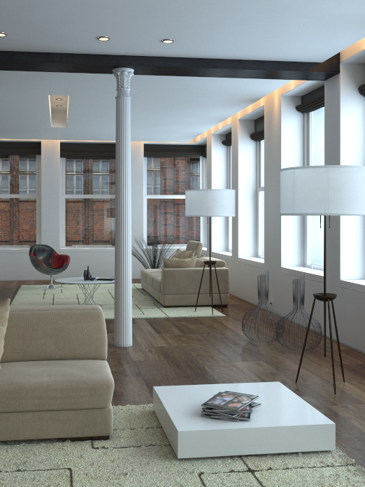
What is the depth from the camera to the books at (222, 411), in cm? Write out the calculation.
Opposite edges: (201, 409), (241, 413)
True span parallel to the image plane ≈ 23.6 cm
Apparent span = √((241 − 201)² + (413 − 409)²) = 40 px
Focal length ≈ 620 px
Depth = focal length × true span / apparent span = 620 × 23.6 / 40 = 365.8 cm
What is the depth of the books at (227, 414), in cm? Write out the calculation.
Opposite edges: (201, 410), (260, 405)
True span parallel to the image plane ≈ 35.1 cm
Apparent span = √((260 − 201)² + (410 − 405)²) = 59 px
Depth = focal length × true span / apparent span = 620 × 35.1 / 59 = 368.8 cm
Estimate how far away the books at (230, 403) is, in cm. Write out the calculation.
Opposite edges: (212, 398), (249, 403)
True span parallel to the image plane ≈ 22.2 cm
Apparent span = √((249 − 212)² + (403 − 398)²) = 37 px
Depth = focal length × true span / apparent span = 620 × 22.2 / 37 = 372.0 cm
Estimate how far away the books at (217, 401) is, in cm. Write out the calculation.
Opposite edges: (202, 406), (236, 395)
True span parallel to the image plane ≈ 21.3 cm
Apparent span = √((236 − 202)² + (406 − 395)²) = 36 px
Depth = focal length × true span / apparent span = 620 × 21.3 / 36 = 366.8 cm
